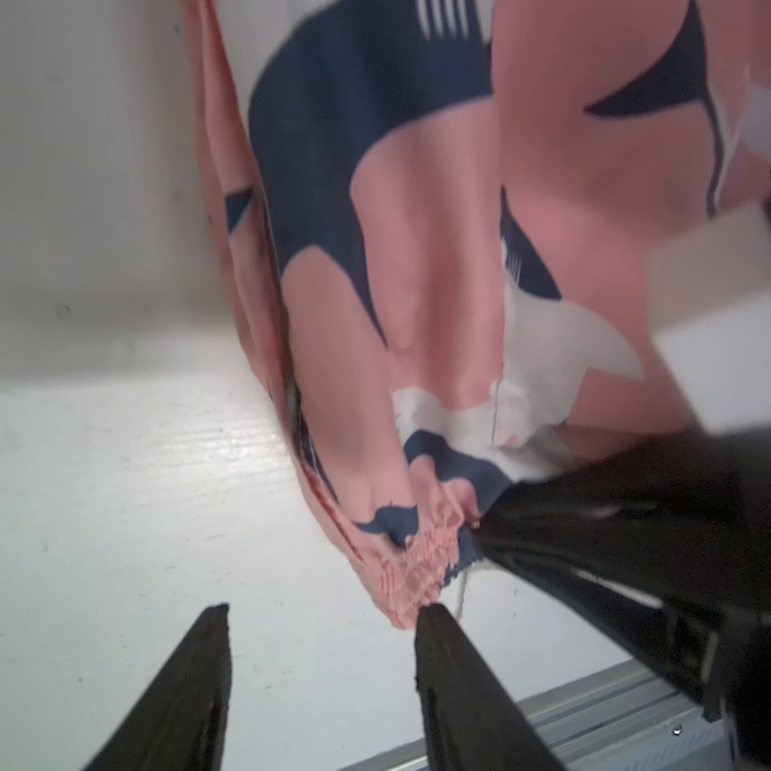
tool-frame planar gripper move to the pink cloth at (x=453, y=298)	right by 3.3 cm / up by 5.4 cm
forward end effector travel left to the pink cloth at (x=453, y=298)	5.1 cm
